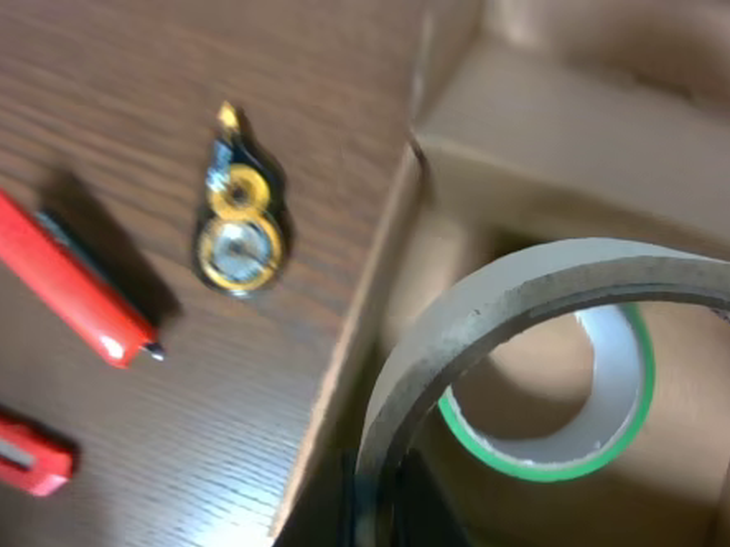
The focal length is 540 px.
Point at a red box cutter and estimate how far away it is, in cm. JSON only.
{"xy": [89, 305], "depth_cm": 23.9}
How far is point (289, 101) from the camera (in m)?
0.282
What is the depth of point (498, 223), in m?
0.217
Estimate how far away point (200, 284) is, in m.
0.274
